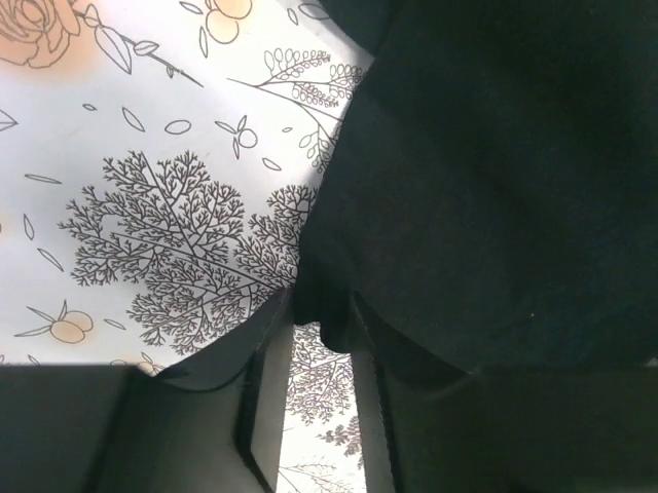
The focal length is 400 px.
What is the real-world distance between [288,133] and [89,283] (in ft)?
0.271

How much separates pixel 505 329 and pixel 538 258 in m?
0.036

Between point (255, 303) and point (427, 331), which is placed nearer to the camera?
point (255, 303)

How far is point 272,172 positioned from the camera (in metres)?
0.128

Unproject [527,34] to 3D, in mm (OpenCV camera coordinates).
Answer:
(59, -62, 114)

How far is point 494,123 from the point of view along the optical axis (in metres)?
0.128

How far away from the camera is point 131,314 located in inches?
5.59

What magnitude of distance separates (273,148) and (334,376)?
10.3cm

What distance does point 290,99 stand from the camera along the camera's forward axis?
119 millimetres

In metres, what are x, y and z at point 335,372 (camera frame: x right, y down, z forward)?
(0.006, 0.053, 0.175)

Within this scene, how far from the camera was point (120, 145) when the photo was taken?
0.380 feet

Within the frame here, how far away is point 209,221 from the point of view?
13.2 cm

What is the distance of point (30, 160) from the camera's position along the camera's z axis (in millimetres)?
113

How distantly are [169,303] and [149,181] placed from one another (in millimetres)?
45

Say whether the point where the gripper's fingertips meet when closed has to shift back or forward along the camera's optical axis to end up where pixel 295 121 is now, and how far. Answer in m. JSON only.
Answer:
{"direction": "back", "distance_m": 0.027}

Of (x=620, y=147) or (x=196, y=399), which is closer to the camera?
(x=196, y=399)

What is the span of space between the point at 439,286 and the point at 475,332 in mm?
33

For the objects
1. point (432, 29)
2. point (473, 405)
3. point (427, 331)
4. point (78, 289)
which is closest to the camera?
point (473, 405)

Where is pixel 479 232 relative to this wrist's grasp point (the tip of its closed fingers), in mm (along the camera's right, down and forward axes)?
(62, -25, 3)

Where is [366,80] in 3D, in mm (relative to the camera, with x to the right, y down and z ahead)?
(14, -51, 120)

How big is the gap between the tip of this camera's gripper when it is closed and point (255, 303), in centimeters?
2.3

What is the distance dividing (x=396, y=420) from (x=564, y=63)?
0.122m

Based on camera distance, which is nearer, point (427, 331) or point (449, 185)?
point (449, 185)

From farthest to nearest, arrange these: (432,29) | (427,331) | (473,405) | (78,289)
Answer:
(427,331)
(78,289)
(432,29)
(473,405)

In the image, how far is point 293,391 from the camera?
17.6 cm

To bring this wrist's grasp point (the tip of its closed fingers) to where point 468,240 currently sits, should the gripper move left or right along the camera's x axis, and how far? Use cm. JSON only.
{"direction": "right", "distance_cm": 5.8}

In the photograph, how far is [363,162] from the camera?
131 millimetres
